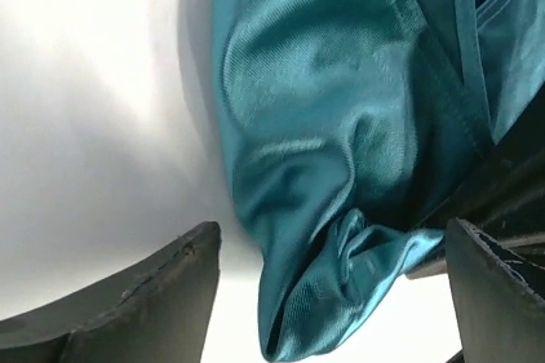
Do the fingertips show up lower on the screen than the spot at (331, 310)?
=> no
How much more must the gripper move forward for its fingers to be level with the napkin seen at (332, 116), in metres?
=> 0.031
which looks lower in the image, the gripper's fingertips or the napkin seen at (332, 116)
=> the gripper's fingertips
